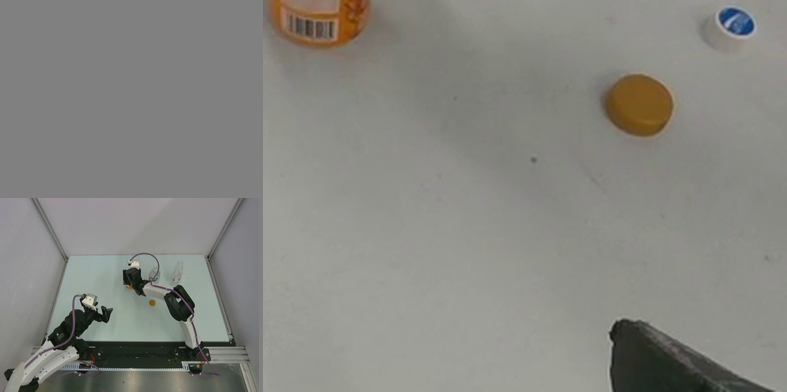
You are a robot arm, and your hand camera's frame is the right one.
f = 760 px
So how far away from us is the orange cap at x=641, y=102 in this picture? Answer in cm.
48.9 cm
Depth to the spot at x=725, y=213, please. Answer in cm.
47.4 cm
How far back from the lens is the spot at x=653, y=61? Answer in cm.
52.4 cm
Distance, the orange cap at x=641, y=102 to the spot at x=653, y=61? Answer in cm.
4.8 cm
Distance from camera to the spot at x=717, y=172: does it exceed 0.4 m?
yes
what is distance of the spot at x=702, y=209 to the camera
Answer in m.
0.472 m
